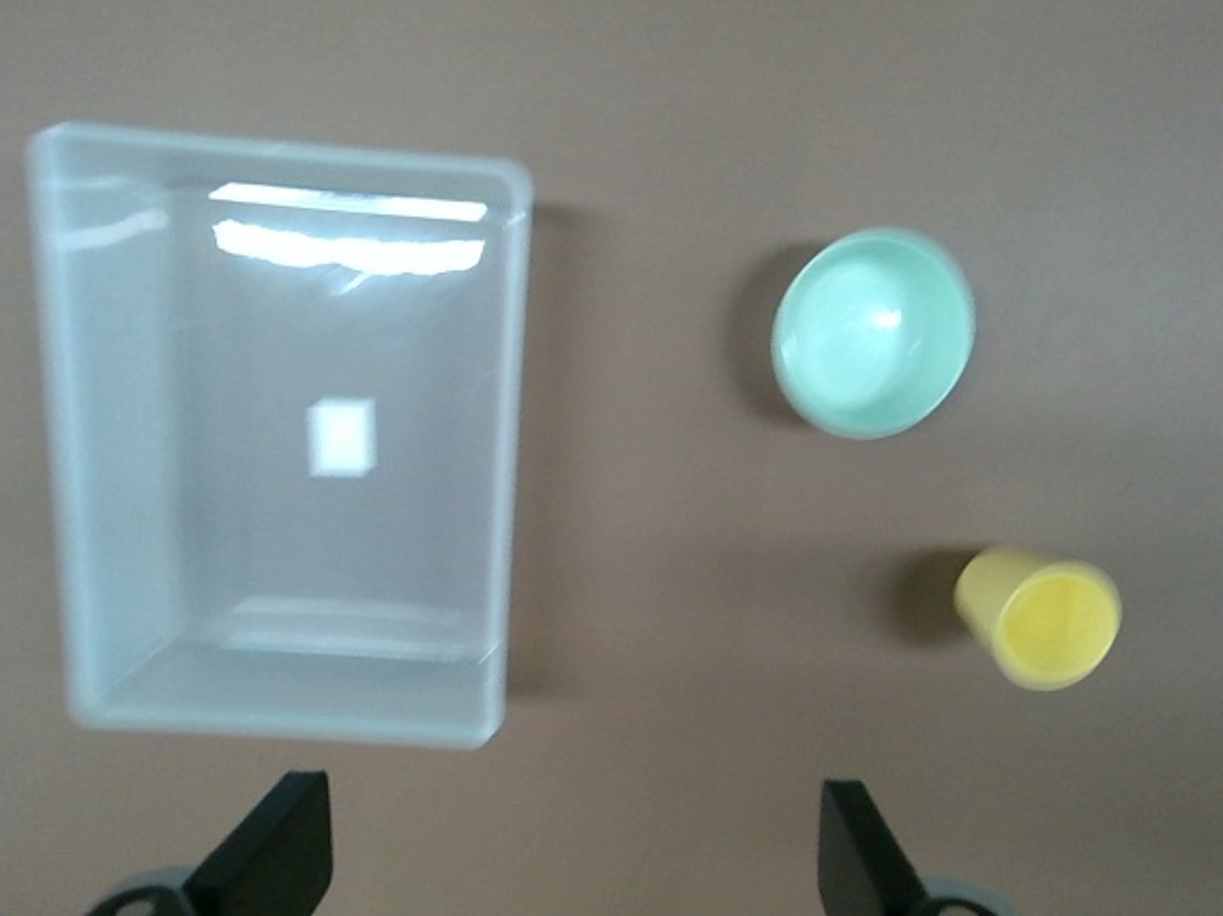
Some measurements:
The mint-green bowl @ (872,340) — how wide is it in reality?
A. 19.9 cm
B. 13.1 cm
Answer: B. 13.1 cm
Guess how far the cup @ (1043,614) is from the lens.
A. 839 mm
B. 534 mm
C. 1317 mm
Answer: B. 534 mm
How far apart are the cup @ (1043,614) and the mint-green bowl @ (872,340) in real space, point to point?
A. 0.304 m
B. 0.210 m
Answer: B. 0.210 m
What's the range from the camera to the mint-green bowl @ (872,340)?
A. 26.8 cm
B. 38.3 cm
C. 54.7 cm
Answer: C. 54.7 cm
